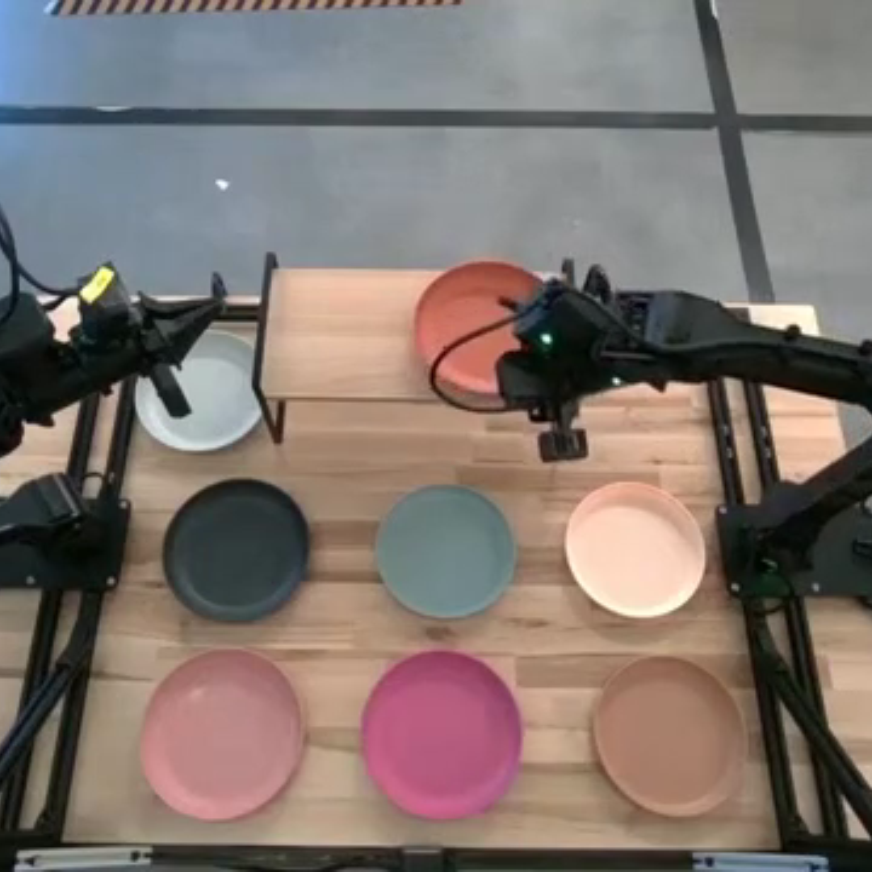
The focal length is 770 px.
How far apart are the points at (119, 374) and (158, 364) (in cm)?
5.6
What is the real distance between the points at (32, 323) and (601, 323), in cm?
50.2
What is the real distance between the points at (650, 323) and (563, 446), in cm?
18.0
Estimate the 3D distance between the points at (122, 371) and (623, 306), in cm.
48.6
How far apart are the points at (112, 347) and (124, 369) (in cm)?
3.4
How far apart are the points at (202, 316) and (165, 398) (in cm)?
10.8
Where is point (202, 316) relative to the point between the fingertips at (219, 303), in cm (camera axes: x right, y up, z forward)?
-1.3, -1.5, -1.8
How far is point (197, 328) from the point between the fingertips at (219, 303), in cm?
3.5
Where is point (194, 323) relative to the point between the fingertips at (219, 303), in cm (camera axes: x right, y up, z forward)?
-2.0, -2.3, -2.0
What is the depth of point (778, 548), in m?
0.916
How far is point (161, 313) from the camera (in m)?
0.778
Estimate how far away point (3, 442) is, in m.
0.726
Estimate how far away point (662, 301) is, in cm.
68.5
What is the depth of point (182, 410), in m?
0.752
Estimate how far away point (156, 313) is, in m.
0.776
